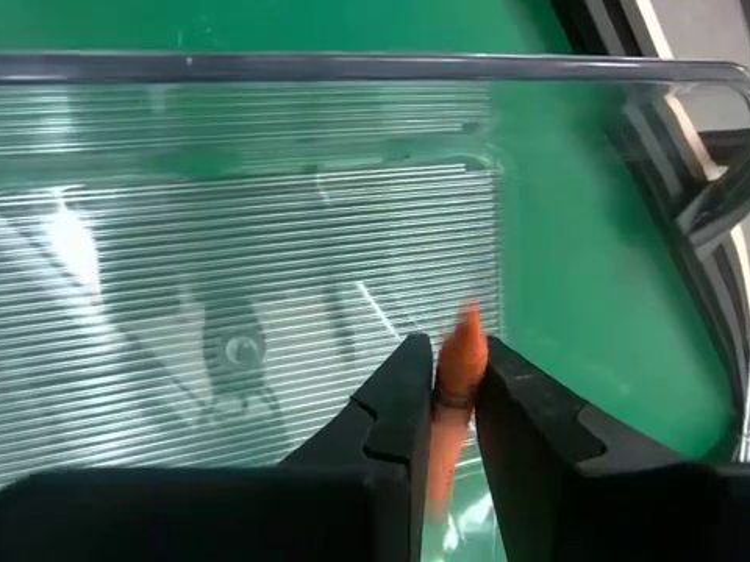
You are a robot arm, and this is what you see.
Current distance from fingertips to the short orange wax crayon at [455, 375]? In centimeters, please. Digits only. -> 1.6
